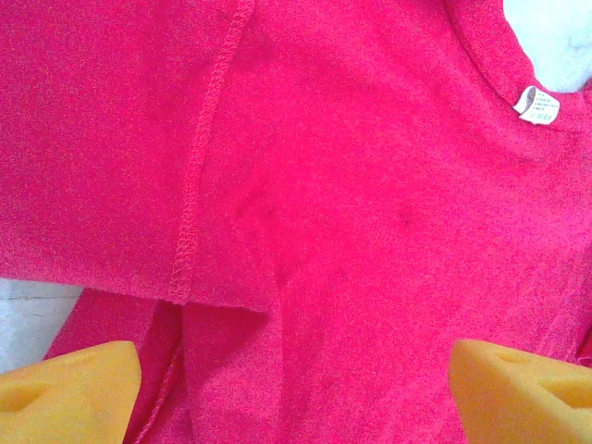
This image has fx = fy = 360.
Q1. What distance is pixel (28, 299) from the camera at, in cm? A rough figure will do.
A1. 12cm

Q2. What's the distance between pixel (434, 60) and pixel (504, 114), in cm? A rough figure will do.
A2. 7cm

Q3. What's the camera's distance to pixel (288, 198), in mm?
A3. 162mm

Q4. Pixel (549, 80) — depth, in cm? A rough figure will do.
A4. 26cm

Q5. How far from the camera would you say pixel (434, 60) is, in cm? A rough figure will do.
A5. 20cm

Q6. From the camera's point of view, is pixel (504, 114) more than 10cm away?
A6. yes

